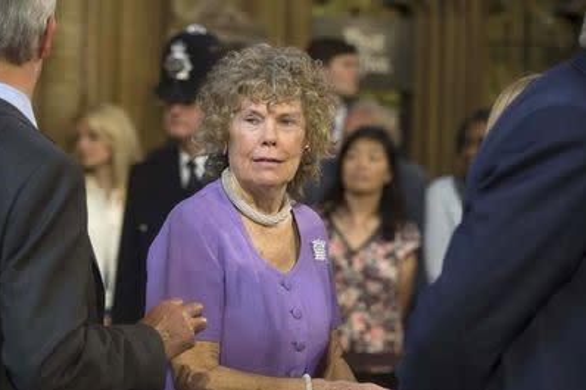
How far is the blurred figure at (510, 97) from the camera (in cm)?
420.2
